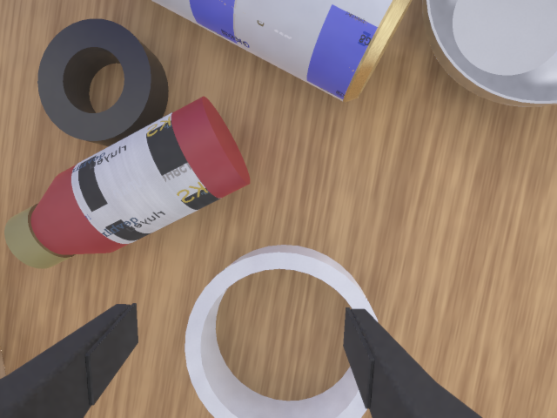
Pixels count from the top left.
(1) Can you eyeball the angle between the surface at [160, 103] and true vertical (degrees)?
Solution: 0
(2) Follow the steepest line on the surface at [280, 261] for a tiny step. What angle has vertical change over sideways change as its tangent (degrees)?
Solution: 0
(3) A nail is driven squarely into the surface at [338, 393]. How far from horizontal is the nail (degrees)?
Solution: 0
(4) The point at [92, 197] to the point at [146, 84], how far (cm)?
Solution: 6
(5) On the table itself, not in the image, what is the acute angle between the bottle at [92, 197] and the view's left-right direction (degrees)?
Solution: 26
